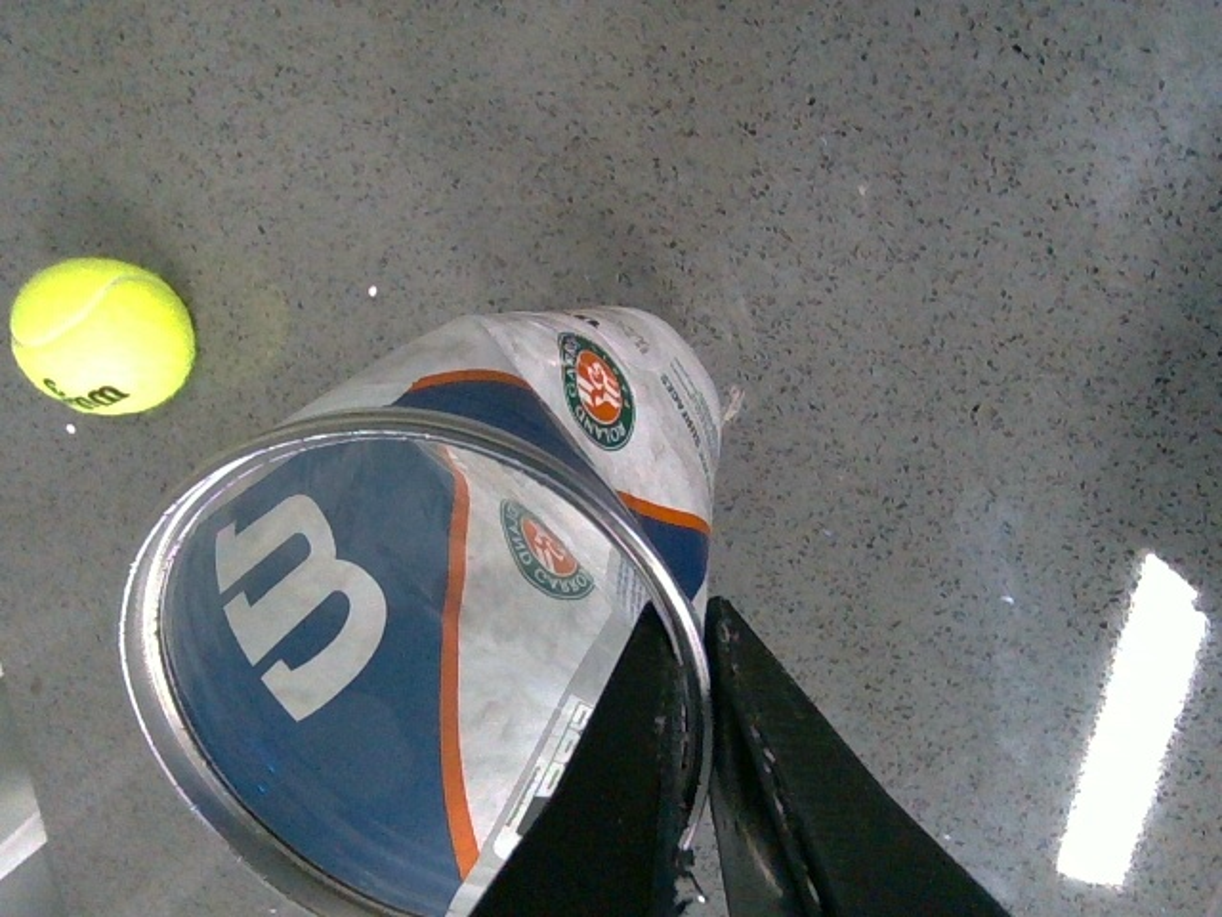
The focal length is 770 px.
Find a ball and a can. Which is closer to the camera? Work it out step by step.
Ball: pixel (102, 339), depth ≈ 31.0 cm
Can: pixel (411, 595), depth ≈ 14.0 cm
Depths: 14.0 < 31.0
Closer: can
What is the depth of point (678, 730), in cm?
7.7
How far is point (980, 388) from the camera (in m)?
0.28
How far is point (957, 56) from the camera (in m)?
0.25
